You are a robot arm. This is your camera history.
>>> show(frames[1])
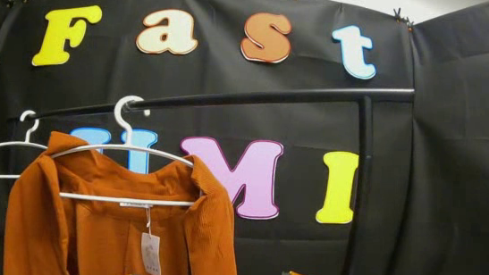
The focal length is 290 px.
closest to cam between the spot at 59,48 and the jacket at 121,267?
The jacket at 121,267.

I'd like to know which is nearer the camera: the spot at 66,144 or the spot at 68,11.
The spot at 66,144.

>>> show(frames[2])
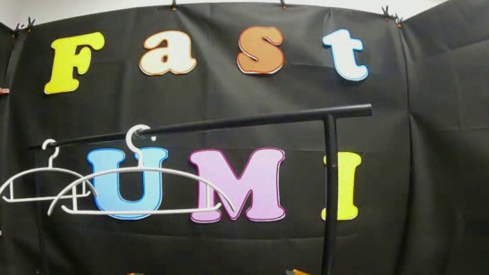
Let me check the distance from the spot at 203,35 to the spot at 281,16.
375 mm.

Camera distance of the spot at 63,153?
986 mm.

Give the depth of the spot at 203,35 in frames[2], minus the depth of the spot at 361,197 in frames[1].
857 mm.

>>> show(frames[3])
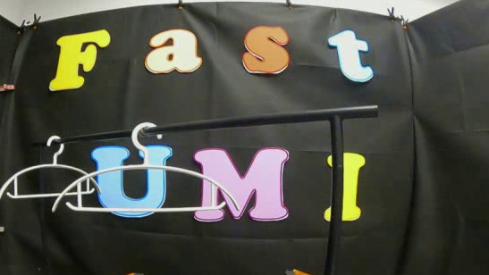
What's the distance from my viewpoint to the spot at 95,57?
1093 mm.

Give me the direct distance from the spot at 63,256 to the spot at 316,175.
1115 mm.

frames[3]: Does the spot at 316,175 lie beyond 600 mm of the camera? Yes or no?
Yes.

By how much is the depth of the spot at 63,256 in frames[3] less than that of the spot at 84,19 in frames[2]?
190 mm.

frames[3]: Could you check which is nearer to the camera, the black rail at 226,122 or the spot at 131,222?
The black rail at 226,122.

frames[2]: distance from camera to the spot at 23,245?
871 mm.

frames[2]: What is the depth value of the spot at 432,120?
1031 mm.

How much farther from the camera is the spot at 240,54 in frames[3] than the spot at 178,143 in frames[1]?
192 mm.

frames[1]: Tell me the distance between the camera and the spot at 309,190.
1019 mm.

